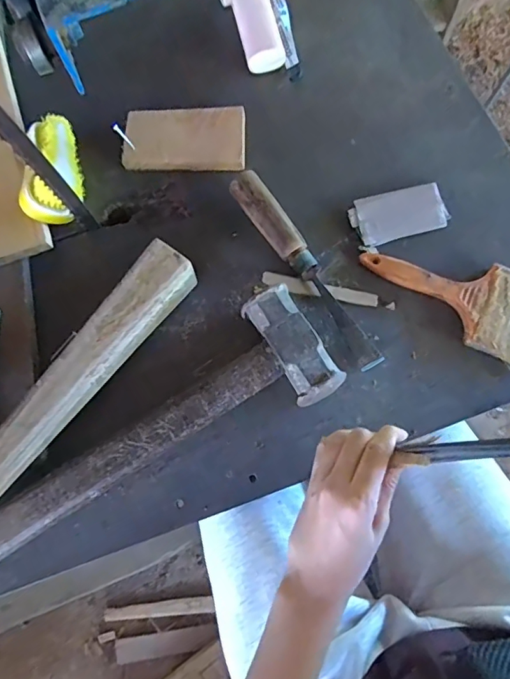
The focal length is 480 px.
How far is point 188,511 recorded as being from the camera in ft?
1.430

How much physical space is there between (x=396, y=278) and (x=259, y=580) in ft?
1.018

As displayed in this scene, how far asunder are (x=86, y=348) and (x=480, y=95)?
1.606 m

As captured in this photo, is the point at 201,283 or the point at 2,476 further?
the point at 201,283

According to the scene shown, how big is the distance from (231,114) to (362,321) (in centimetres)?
27.0

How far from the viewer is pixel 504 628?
0.385m

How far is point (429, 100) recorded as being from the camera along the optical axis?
1.784 feet

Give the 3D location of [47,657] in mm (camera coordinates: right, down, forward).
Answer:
(-451, 690, 1050)

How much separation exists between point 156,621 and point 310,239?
3.170 ft

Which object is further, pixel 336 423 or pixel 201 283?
pixel 201 283

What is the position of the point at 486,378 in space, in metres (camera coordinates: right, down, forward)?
(0.218, 0.036, 0.457)

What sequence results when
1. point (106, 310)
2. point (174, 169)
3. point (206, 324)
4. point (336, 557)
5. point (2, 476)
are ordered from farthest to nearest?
point (174, 169) → point (206, 324) → point (106, 310) → point (2, 476) → point (336, 557)

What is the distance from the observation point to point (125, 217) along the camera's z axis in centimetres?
53.0

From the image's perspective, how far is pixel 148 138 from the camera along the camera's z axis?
0.537 metres

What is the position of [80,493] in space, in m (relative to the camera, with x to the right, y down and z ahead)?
(-0.150, 0.132, 0.414)

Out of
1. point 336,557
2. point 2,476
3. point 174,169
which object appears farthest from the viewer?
point 174,169

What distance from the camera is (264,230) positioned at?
1.609 feet

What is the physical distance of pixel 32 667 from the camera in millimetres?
1050

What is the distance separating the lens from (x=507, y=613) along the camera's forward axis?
39.1cm

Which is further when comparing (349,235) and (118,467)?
(349,235)

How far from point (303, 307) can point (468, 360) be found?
166 millimetres

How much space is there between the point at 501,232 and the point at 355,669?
1.411 ft

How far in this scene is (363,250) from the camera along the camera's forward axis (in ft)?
1.640
